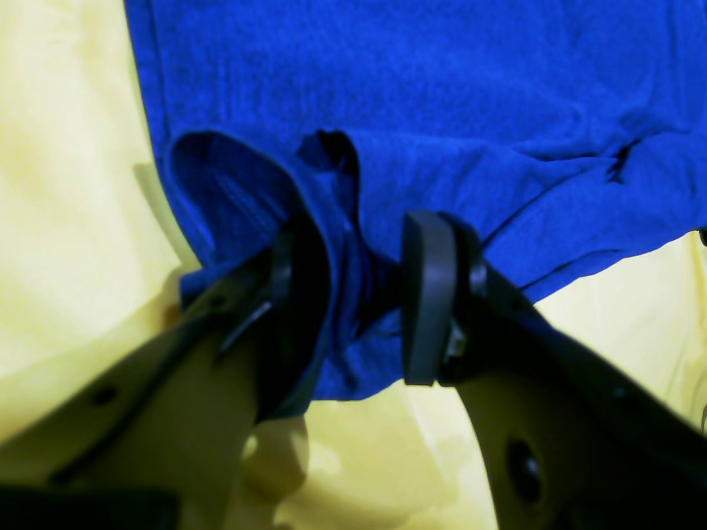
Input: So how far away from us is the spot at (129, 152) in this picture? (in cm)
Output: 11.9 centimetres
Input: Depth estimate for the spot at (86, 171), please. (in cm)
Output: 11.4 centimetres
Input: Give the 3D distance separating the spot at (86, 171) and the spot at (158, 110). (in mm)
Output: 28 millimetres
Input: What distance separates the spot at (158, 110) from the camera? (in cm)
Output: 12.4 centimetres
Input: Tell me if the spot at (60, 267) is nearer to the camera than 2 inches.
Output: No
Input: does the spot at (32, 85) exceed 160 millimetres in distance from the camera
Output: No
